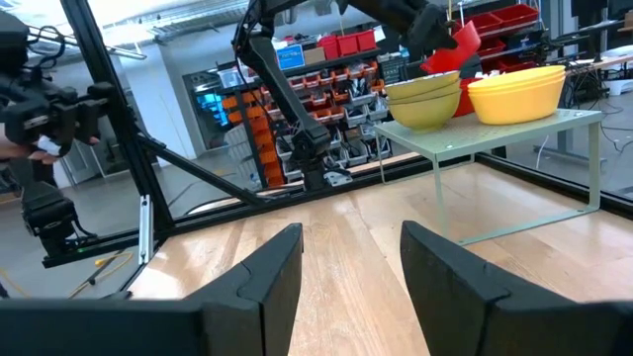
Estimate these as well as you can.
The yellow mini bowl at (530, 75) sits 394 mm from the camera.
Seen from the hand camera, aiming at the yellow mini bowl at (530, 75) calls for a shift up.
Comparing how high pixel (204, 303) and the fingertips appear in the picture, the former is lower.
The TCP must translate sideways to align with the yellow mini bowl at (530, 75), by 254 mm to the right.
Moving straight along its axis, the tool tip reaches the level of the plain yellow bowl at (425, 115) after 393 mm.
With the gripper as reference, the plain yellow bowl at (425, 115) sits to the right.
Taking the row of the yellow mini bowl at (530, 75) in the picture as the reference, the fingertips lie below it.
